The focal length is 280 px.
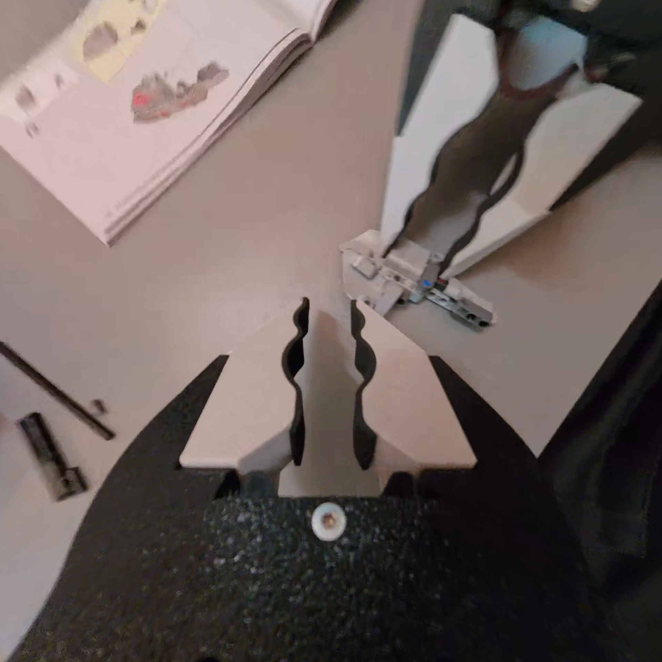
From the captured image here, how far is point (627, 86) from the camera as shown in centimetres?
9.6

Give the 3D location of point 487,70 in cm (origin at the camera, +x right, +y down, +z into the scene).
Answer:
(5.9, -9.8, 10.4)

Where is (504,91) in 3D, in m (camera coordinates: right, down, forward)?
(0.094, -0.130, 0.150)

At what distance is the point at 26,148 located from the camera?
0.18 meters

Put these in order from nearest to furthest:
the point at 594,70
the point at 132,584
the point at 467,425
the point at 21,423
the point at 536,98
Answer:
the point at 132,584, the point at 467,425, the point at 594,70, the point at 21,423, the point at 536,98

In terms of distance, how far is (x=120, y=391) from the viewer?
0.569ft

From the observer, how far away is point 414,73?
112 millimetres

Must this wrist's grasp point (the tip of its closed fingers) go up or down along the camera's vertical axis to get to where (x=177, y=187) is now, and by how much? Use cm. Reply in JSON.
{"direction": "up", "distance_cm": 8.1}

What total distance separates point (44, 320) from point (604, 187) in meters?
0.38

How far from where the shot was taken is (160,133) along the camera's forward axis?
0.607 ft

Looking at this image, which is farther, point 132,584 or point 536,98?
point 536,98

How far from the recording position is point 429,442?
6.8 cm

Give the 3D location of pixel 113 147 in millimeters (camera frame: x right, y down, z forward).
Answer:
(-144, -122, 184)

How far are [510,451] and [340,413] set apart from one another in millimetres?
117

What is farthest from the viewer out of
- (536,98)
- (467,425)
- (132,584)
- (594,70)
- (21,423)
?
(536,98)

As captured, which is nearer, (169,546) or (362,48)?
(169,546)

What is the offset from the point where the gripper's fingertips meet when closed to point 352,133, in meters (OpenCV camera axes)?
(0.015, -0.120, 0.036)

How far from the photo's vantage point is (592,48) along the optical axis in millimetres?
94

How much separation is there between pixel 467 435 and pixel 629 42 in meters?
0.14

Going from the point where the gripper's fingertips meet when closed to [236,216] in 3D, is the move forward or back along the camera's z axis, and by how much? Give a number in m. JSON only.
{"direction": "forward", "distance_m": 0.031}

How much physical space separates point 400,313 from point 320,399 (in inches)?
2.98

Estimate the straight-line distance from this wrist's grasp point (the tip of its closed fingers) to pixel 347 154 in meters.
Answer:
0.11

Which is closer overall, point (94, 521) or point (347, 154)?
point (94, 521)

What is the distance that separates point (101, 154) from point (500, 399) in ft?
1.00

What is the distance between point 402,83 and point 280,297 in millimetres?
171

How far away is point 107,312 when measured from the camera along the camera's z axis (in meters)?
0.18

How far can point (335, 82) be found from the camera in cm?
19.1
